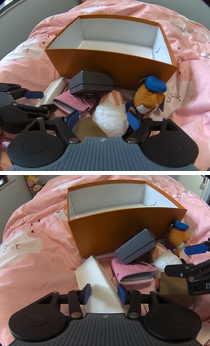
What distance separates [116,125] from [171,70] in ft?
0.496

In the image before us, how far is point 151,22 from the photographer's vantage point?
0.788 feet

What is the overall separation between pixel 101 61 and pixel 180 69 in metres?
0.269

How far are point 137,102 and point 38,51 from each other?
0.356 m

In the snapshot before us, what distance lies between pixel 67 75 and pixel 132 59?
192 millimetres

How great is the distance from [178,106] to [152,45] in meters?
0.236

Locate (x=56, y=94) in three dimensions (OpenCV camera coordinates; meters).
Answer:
(-0.123, 0.014, 0.231)

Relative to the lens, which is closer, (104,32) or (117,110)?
(117,110)

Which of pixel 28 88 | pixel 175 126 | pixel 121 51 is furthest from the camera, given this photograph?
pixel 121 51

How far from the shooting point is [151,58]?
1.009 ft

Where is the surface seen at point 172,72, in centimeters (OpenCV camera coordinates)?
(13.6, -3.3, 16.1)

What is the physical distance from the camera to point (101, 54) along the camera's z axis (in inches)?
6.89

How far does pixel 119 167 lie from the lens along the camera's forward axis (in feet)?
0.114

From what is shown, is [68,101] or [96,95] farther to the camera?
[96,95]

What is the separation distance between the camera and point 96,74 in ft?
0.613

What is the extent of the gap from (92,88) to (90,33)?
296 mm

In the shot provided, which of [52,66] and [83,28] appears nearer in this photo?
[52,66]

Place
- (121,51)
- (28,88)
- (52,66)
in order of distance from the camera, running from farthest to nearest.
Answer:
(121,51) > (52,66) > (28,88)

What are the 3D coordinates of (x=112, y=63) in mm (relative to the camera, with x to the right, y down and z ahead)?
(15, -50, 191)

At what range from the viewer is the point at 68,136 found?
0.060 meters

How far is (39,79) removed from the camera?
0.848ft

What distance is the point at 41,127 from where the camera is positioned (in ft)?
0.207

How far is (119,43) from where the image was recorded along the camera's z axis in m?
0.358
